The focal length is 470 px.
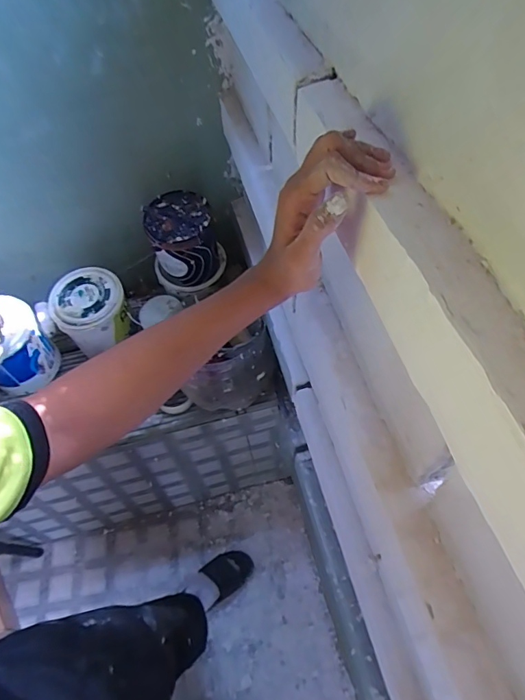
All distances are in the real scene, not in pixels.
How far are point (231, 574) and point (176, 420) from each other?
57.2 centimetres

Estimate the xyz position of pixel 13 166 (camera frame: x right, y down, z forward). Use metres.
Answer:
(-0.572, -0.421, 1.075)

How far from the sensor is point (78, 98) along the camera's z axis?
1019 mm

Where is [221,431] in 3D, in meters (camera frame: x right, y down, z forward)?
(-0.106, 0.212, 1.227)

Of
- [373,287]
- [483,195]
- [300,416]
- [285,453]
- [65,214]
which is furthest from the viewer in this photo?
[285,453]

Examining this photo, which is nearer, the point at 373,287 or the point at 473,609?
the point at 373,287

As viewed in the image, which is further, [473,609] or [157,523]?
[157,523]

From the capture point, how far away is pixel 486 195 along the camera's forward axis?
0.904 feet

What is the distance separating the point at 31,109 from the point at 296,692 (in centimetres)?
157.8

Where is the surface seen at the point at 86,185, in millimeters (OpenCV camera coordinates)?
(-445, -415, 1178)

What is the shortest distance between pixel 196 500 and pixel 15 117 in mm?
1168

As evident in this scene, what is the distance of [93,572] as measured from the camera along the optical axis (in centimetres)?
144.7

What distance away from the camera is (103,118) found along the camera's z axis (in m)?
1.067

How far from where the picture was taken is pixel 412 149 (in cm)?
33.9

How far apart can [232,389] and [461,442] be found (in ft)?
2.608

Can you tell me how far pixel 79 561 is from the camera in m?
1.459

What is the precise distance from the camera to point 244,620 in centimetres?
138.5

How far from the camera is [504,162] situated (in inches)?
9.99

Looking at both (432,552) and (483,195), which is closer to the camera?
(483,195)

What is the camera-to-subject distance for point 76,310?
1096 millimetres

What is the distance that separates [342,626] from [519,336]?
2.871ft

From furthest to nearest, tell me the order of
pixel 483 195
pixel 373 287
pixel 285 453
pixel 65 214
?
pixel 285 453, pixel 65 214, pixel 373 287, pixel 483 195

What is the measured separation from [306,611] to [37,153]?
4.630 feet
